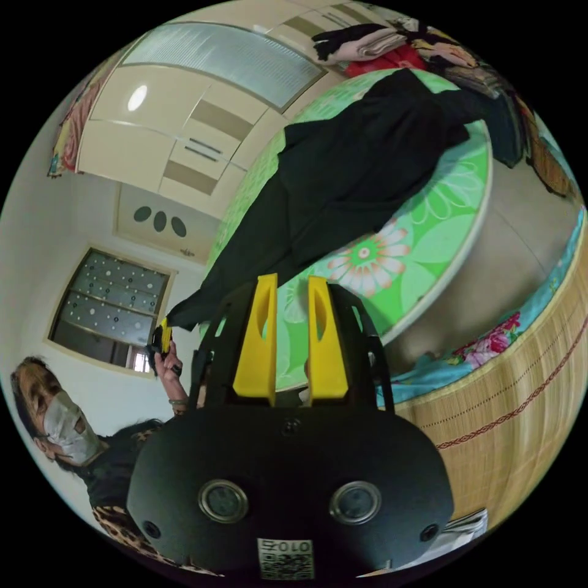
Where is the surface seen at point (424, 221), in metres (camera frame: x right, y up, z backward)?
(0.119, 0.070, -0.116)

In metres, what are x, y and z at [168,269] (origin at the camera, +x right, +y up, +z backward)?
(-2.066, 0.501, -2.369)

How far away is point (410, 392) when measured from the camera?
363 millimetres

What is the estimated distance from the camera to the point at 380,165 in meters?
0.11

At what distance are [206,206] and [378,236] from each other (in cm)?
161.2

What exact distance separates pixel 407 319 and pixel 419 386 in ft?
1.33

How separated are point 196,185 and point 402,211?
1.58 meters

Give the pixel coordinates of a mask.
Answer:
(67, 422)

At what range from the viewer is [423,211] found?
0.384 ft

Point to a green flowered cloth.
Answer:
[441, 226]

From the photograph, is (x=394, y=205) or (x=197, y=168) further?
(x=197, y=168)

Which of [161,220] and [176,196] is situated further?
[161,220]

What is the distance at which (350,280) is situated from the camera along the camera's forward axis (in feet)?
0.55

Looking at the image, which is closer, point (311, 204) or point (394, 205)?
point (394, 205)

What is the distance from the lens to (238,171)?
1097mm

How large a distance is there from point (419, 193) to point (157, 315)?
116.43 inches

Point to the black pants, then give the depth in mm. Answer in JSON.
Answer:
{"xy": [355, 171], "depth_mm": 127}

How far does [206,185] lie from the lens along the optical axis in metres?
1.13

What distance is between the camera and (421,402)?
0.32m

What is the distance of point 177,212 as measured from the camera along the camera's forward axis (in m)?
1.88
